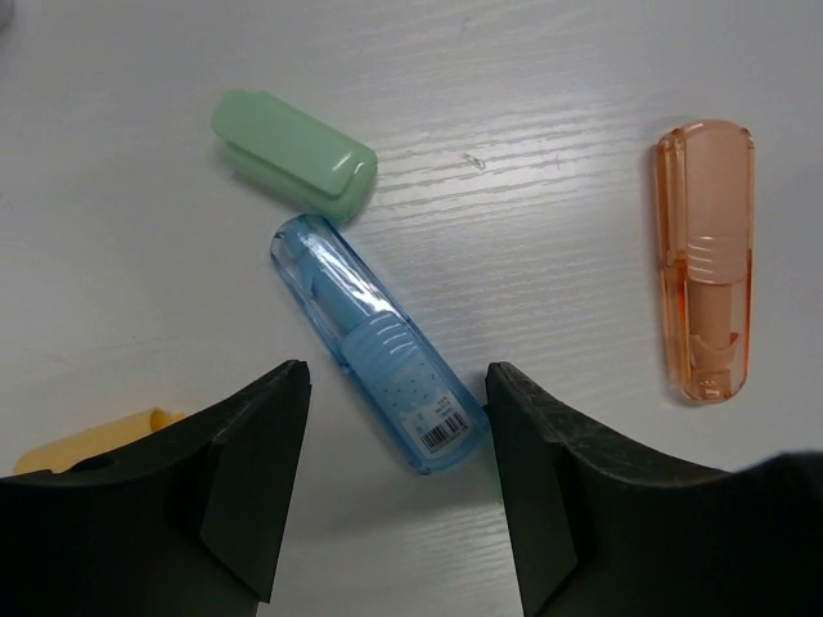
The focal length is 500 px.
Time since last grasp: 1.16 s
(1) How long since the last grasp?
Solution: It has been 1.16 s since the last grasp.
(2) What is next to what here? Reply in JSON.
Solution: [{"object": "green cap-like piece", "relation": "next to", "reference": "clear blue plastic item"}, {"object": "yellow piece", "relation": "next to", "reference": "left gripper finger"}, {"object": "clear orange item", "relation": "on", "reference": "pale surface"}]
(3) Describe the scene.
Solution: A black two-fingered gripper is held over a pale, wood-grained surface. A clear blue plastic item lies between its fingers, with a green cap-like piece touching its far end. A clear orange item lies off to the right, and a yellow piece is partly hidden at the lower left.
(4) What is the fingertip distance to the point seen at (704, 256) (metres)? Reply in plain English.
Solution: My estimate: 0.10 m.
(5) How far is the green cap seen at (296, 151) from the end effector fingertips (metres)? Reply in plain English.
Solution: Estimated at 0.07 m.
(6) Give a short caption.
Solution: Gripper over colourful plastic items
